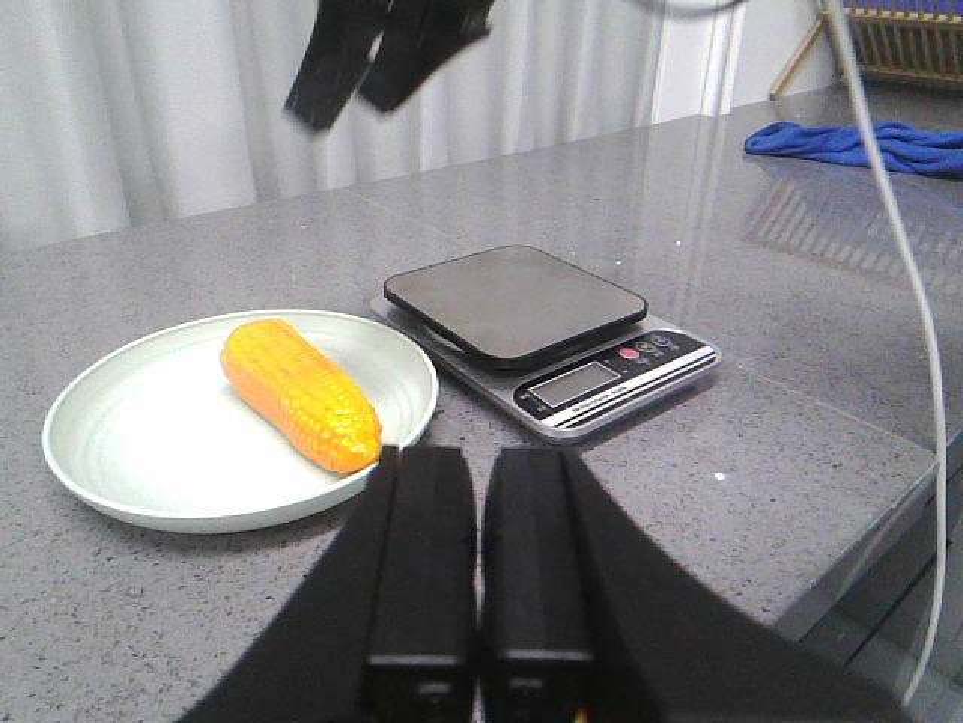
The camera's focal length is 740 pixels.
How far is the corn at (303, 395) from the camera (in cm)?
38.3
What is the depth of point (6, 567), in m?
0.32
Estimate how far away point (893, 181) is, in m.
0.86
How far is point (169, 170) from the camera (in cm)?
71.5
